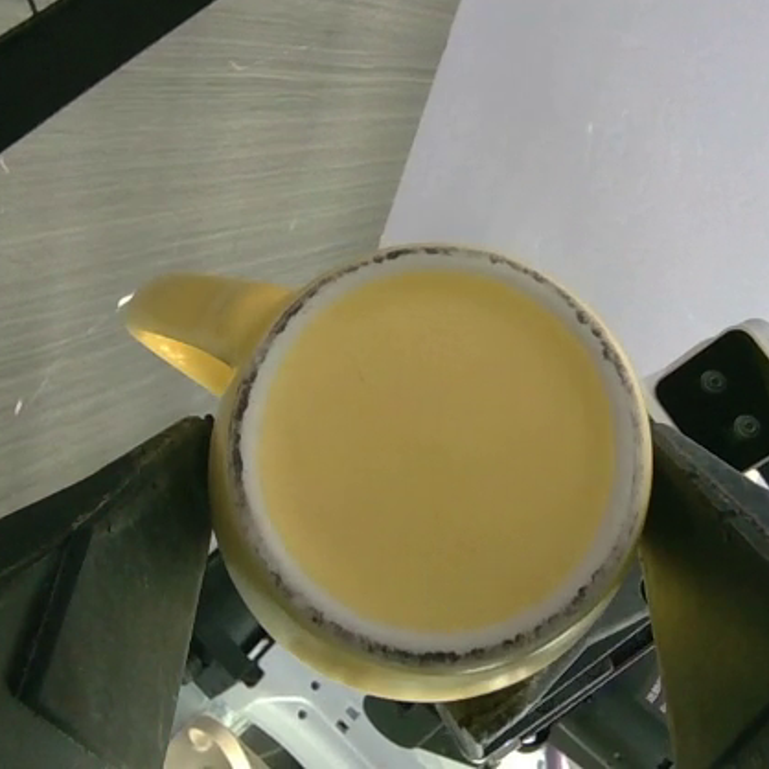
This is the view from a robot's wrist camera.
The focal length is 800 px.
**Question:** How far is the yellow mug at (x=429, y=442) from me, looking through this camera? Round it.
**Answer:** Its depth is about 5 in.

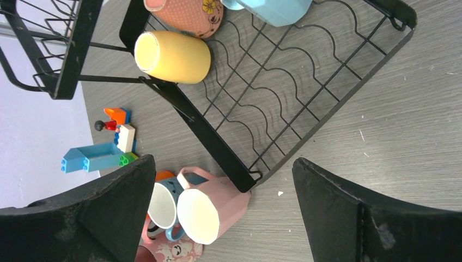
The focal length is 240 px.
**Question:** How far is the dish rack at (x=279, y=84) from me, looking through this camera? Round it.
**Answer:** Its depth is about 14 in.

